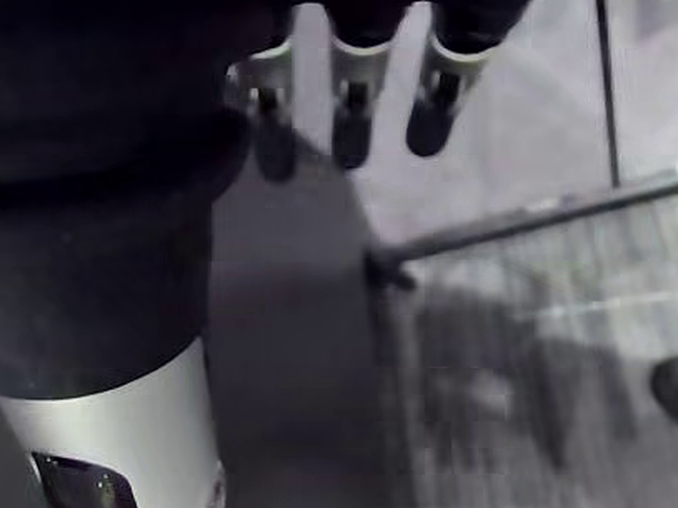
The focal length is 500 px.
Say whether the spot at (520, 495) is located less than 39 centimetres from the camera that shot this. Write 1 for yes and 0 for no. 0
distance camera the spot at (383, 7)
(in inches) 3.2 inches
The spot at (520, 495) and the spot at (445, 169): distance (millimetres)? 365 millimetres
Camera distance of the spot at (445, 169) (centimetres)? 53.8 centimetres
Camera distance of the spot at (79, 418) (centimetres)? 6.7 centimetres
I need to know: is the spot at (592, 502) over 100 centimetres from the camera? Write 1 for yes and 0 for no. 0
